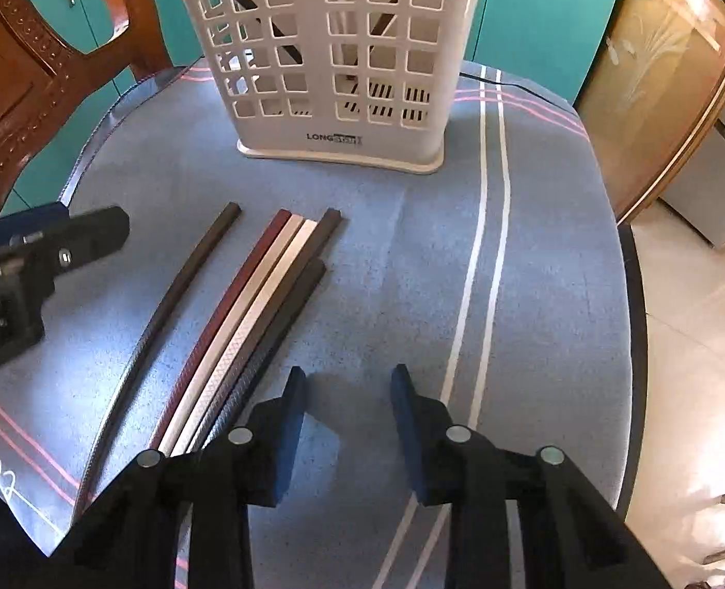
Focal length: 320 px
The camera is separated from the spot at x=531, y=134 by 17.9 centimetres.
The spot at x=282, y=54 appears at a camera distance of 11.9 centimetres.
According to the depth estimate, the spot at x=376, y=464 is 11.0 centimetres from the camera.
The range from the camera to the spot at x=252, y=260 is 14.7 centimetres.
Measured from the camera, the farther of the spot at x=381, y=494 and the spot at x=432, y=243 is the spot at x=432, y=243.
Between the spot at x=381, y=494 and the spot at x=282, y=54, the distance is 20.0 centimetres.
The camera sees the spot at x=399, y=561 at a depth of 9.1 centimetres.
